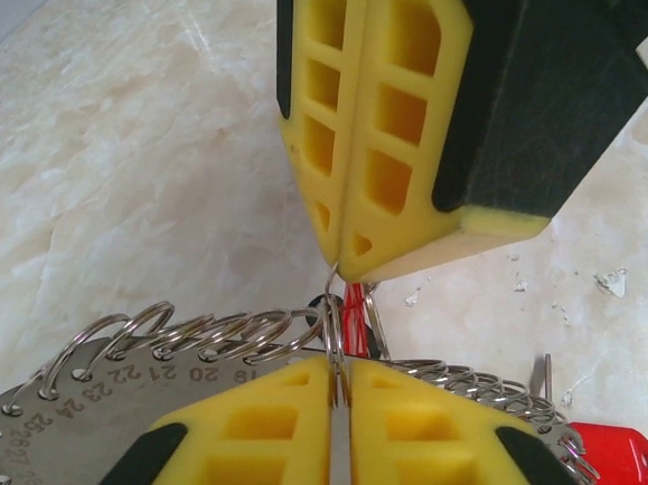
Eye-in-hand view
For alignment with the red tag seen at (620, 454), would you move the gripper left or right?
It's right for the red tag seen at (620, 454).
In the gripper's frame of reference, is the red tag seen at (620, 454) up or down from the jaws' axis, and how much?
It's 8.2 cm down.
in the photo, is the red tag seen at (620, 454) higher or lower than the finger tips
The red tag seen at (620, 454) is lower in the photo.
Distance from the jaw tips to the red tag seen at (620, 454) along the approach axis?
Approx. 4.3 cm.
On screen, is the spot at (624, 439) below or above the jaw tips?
The spot at (624, 439) appears below the jaw tips in the photo.
